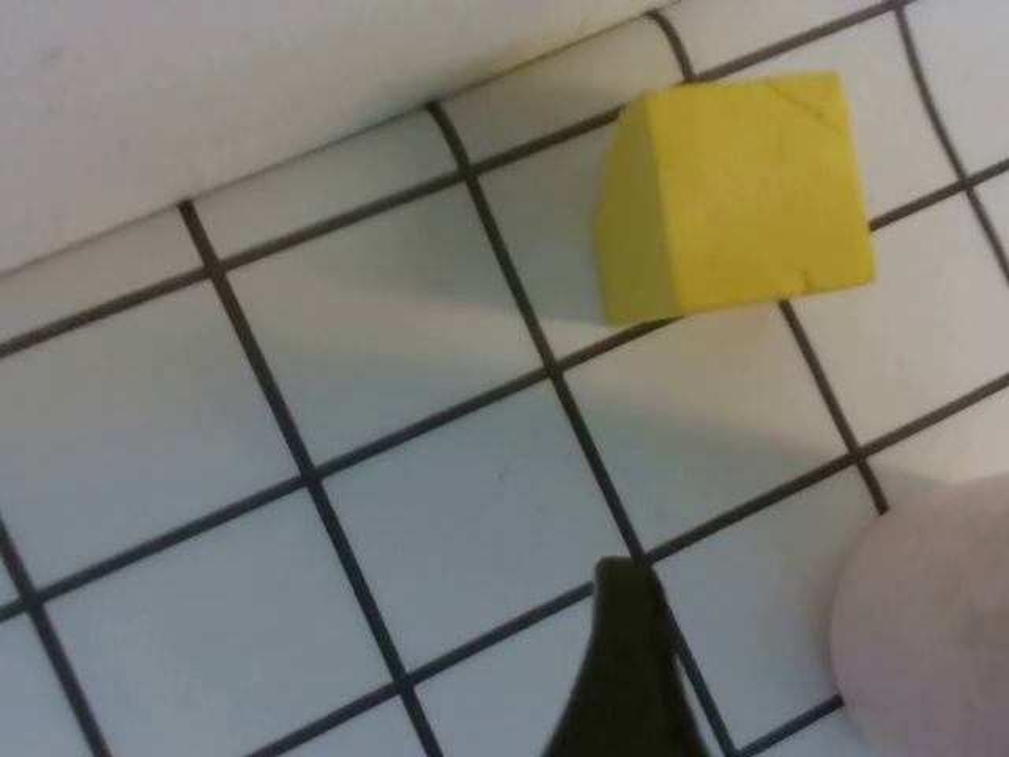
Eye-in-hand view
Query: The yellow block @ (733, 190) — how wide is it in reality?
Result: 0.057 m.
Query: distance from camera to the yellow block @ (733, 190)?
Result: 0.183 m.
